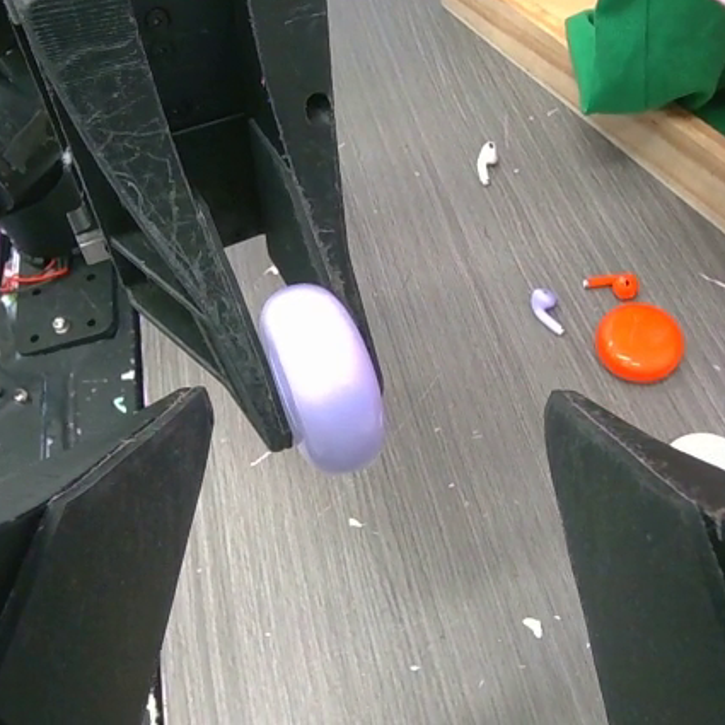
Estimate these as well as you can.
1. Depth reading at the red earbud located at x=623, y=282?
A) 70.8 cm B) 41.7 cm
B
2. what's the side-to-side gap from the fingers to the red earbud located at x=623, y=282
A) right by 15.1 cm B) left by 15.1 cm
A
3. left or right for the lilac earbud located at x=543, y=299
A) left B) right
B
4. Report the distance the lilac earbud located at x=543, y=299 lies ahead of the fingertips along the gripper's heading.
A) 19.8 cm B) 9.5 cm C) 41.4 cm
A
